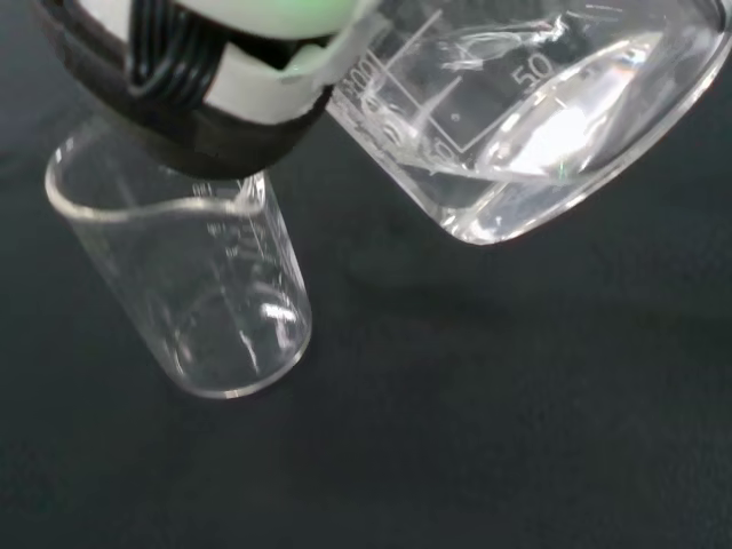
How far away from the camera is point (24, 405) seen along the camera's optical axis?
0.923 feet

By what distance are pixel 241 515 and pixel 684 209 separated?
0.22m

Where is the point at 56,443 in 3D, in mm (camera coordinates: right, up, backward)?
(-118, -64, -267)

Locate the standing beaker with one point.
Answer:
(190, 286)

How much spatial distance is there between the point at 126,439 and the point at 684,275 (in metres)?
0.23

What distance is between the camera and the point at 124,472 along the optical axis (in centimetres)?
25.4

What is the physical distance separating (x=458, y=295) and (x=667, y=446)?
9.6 cm

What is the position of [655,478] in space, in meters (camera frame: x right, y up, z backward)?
(0.091, -0.065, -0.225)

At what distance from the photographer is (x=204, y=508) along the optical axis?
24.0cm

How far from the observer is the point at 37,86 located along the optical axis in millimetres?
463

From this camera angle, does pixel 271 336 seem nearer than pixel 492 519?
No

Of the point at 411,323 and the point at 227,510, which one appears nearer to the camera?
the point at 227,510

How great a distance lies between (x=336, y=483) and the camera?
0.784 ft

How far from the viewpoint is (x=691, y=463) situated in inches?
8.93

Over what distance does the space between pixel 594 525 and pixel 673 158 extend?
0.606ft

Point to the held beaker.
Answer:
(522, 109)

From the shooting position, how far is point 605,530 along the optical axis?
0.710ft

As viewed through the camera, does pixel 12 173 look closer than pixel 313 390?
No

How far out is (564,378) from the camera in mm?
255
